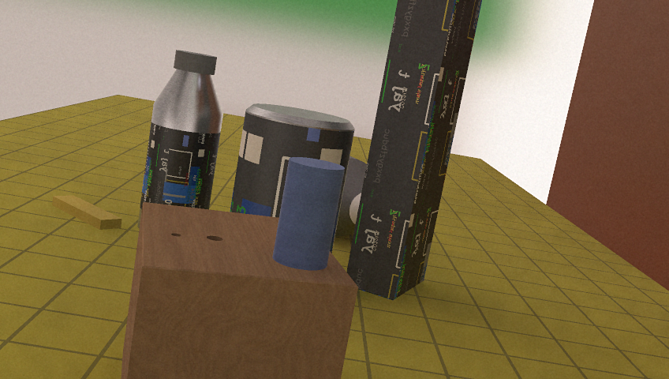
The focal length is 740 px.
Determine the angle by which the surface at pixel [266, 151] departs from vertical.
0°
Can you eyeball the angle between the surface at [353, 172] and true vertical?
56°
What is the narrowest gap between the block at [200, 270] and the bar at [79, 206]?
204 mm
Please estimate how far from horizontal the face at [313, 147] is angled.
90°
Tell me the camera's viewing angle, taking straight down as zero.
80°
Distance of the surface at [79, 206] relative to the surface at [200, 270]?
337 mm
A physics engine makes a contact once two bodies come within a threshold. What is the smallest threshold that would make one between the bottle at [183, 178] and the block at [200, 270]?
199 mm
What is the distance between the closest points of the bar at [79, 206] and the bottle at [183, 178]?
14 mm
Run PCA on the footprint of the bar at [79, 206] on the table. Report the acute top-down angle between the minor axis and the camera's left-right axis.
51°
